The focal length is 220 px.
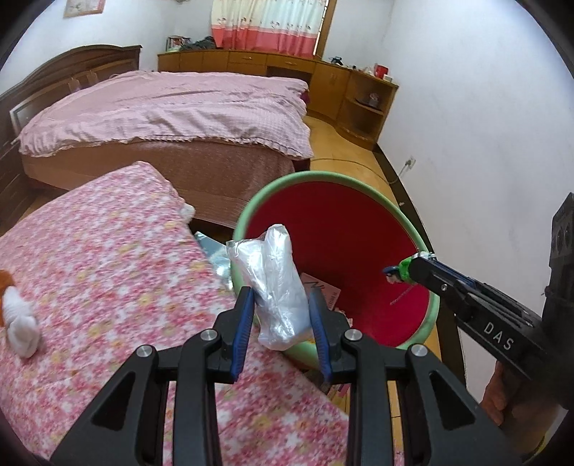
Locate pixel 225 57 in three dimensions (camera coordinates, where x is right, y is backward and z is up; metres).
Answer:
(-0.762, -2.093, 2.353)

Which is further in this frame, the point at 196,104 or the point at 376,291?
the point at 196,104

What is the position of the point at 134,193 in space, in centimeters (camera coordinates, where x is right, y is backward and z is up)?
(-20.6, -24.9, 6.1)

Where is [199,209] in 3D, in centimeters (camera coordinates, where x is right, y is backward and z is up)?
(-30.8, -76.0, 10.1)

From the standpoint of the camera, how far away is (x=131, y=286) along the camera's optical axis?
163 mm

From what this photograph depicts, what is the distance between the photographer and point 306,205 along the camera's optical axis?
304 millimetres

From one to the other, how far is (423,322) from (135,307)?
0.269m

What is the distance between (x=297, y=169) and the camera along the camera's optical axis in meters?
0.729

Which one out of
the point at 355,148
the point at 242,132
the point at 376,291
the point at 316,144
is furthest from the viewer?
the point at 355,148

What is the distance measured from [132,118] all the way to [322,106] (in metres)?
2.395

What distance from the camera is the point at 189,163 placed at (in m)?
0.651

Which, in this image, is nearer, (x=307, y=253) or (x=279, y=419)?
(x=279, y=419)

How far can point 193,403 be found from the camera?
0.145ft

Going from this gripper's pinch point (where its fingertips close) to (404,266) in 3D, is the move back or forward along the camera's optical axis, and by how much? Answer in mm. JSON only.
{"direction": "forward", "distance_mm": 34}

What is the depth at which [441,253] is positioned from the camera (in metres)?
0.938

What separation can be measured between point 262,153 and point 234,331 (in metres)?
0.631

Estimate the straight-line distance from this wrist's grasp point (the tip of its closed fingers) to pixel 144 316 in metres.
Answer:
0.122

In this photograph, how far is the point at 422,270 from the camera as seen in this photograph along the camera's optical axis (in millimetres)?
143

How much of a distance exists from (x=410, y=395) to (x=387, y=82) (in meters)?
2.426

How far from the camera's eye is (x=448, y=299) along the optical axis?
10.7 centimetres

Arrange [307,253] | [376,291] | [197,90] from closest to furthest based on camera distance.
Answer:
[376,291]
[307,253]
[197,90]

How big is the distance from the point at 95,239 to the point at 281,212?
236mm

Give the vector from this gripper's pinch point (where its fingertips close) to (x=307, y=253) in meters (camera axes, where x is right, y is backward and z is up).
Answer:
(0.042, -0.260, 0.006)

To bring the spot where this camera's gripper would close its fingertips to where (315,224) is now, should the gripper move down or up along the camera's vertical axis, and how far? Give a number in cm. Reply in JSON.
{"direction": "up", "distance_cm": 5.4}

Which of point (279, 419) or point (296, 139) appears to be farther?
point (296, 139)

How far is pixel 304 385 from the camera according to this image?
0.139 m

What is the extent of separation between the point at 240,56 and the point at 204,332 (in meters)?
3.158
